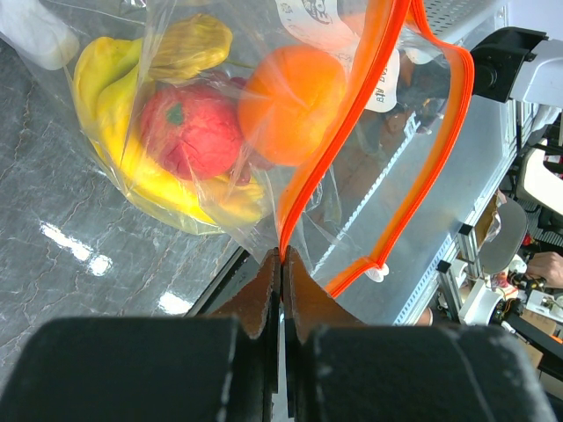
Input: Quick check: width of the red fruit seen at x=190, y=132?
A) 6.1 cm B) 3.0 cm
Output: A
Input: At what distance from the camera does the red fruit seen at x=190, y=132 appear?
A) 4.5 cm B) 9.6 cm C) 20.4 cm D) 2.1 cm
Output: C
